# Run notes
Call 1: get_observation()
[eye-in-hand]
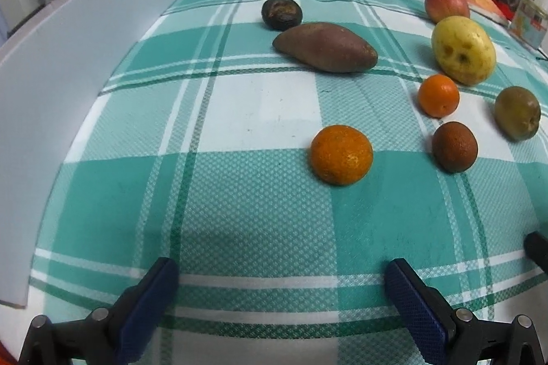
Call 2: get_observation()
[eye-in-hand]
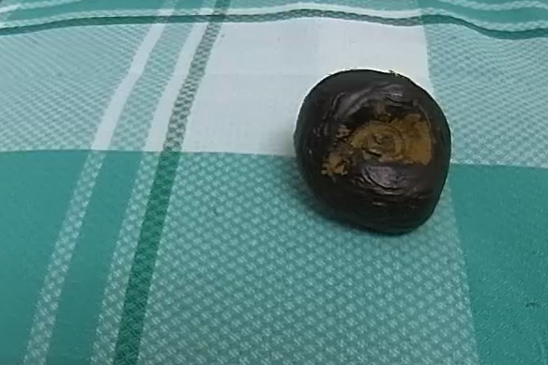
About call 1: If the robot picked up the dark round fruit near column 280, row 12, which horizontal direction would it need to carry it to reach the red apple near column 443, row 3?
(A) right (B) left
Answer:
(A) right
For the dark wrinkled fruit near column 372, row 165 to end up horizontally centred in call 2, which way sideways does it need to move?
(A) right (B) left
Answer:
(B) left
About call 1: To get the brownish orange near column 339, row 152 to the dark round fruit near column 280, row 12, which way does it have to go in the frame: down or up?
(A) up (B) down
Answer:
(A) up
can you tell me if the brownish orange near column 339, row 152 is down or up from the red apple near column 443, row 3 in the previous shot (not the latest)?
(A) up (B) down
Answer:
(B) down
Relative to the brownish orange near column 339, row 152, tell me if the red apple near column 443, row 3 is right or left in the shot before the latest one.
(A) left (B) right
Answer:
(B) right
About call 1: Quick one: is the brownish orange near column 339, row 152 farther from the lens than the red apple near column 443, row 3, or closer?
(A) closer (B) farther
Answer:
(A) closer
